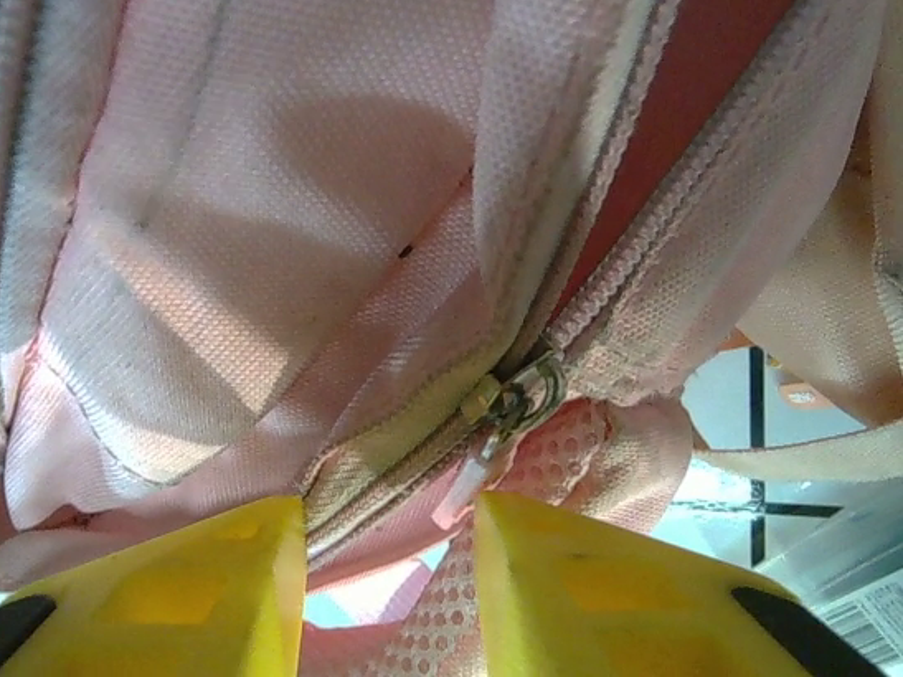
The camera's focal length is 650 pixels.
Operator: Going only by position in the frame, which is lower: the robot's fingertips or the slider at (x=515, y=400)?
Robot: the robot's fingertips
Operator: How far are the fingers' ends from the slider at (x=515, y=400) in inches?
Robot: 1.0 inches
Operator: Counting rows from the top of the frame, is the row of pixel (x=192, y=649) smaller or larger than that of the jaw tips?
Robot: larger
